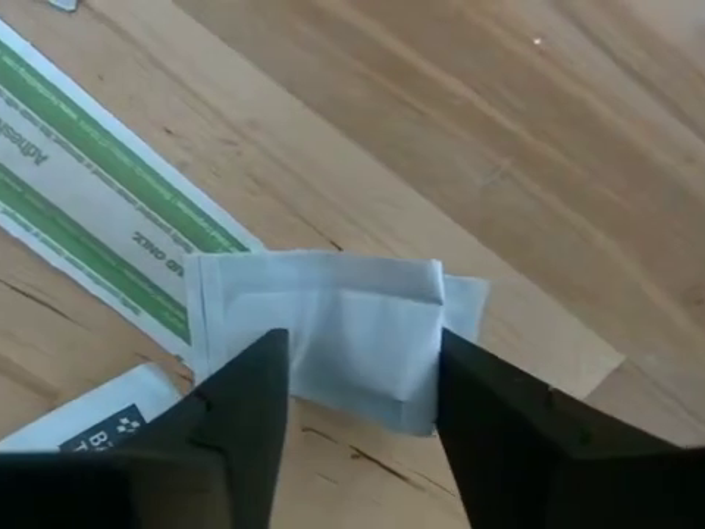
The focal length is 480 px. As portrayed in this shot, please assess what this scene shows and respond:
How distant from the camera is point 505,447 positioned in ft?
0.235

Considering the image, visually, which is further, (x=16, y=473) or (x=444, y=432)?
(x=444, y=432)

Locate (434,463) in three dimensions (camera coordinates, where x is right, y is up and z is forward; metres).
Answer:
(0.021, -0.052, 0.126)

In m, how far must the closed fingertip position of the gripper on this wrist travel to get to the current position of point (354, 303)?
0.017

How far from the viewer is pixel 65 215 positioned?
0.307ft

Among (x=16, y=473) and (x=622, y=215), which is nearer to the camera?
(x=16, y=473)

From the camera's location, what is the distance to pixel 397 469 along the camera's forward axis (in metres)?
0.124

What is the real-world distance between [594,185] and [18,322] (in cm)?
13.1

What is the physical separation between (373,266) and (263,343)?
0.089ft

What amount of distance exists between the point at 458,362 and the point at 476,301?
29 millimetres

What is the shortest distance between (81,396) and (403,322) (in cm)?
7.3

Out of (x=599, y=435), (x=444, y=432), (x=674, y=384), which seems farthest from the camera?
(x=674, y=384)

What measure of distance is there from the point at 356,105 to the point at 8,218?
7.5cm

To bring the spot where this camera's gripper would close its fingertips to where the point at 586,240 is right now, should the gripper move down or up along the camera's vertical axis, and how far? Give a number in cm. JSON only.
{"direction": "up", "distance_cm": 2.5}

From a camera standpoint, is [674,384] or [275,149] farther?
[674,384]

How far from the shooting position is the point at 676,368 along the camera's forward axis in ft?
0.407

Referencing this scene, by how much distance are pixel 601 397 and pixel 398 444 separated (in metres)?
0.053

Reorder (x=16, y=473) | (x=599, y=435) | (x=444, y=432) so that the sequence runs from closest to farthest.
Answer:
(x=16, y=473) → (x=599, y=435) → (x=444, y=432)

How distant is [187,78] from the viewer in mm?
91

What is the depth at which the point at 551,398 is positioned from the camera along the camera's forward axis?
0.073 meters

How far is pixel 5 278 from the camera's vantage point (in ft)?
0.314

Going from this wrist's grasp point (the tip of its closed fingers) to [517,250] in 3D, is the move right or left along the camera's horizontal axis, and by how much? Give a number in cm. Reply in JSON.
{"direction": "right", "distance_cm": 3.5}

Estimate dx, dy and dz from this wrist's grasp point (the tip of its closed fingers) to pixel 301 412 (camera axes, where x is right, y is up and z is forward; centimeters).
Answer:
(-1.5, -1.7, 0.4)

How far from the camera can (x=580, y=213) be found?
11.2 centimetres

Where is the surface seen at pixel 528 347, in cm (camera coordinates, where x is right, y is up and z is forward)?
(4.3, -2.0, 12.0)

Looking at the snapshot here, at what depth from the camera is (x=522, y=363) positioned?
120 mm

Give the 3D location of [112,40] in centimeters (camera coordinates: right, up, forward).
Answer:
(-4.6, 4.3, 8.8)
